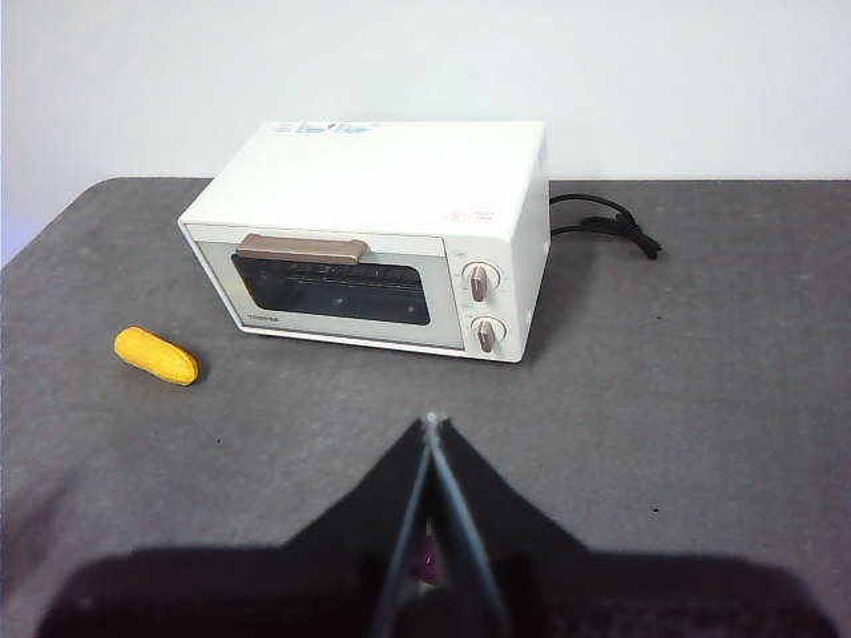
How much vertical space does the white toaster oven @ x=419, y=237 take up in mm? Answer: 205 mm
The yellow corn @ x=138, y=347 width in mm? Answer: 41 mm
